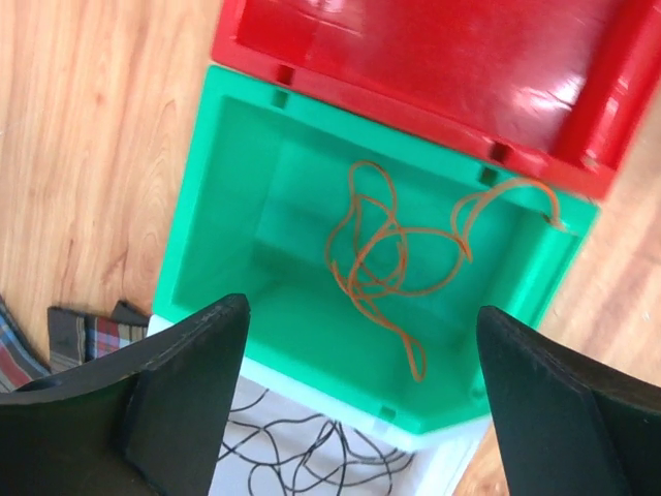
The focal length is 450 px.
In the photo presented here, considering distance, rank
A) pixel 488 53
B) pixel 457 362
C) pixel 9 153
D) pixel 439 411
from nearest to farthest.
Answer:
1. pixel 439 411
2. pixel 488 53
3. pixel 457 362
4. pixel 9 153

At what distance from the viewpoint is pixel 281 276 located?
27.7 cm

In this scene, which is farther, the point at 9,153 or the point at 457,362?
the point at 9,153

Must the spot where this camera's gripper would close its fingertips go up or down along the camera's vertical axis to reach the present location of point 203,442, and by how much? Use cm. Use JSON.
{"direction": "down", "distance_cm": 2.9}

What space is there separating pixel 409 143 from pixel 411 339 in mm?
126

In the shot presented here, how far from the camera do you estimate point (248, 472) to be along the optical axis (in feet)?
0.905

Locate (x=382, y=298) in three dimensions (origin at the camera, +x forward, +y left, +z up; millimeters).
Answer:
(266, -32, -30)

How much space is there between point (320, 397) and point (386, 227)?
0.335ft

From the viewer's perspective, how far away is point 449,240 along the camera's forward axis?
249mm

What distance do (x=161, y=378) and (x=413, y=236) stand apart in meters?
0.187

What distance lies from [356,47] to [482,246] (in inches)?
5.07

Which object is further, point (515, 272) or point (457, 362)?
point (457, 362)

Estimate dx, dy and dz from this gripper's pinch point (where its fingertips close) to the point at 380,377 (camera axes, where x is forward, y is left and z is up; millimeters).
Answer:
(64, -14, -42)

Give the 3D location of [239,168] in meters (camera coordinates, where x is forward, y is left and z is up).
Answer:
(0.226, 0.045, 0.039)

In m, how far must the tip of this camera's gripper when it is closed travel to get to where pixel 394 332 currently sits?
0.116

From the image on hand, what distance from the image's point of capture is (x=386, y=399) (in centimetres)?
19.8

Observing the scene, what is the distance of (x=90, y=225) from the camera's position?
32.2 cm

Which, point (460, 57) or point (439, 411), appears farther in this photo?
point (460, 57)

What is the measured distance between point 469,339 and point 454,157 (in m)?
0.120

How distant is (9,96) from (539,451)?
37.5 cm

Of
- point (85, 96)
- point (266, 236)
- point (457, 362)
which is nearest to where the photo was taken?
point (457, 362)

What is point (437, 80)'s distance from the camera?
23.2cm

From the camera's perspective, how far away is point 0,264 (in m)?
0.353

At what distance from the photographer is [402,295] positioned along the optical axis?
0.263 m

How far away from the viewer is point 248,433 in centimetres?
28.8

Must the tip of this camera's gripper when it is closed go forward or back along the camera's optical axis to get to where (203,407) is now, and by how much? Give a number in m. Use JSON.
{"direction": "back", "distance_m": 0.036}

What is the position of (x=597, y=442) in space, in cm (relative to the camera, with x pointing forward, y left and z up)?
(6.7, -4.2, -3.1)
